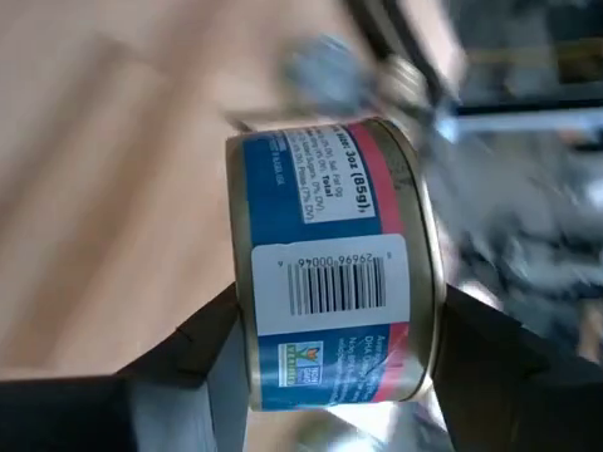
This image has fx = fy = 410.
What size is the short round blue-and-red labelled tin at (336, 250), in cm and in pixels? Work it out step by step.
Actual size ≈ 6.5 cm
Opposite edges: (323, 127), (353, 403)
Apparent size = √((353 - 323)² + (403 - 127)²) = 278 px
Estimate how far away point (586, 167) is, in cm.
362.8
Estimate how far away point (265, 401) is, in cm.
8.7
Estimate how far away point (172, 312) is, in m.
0.355
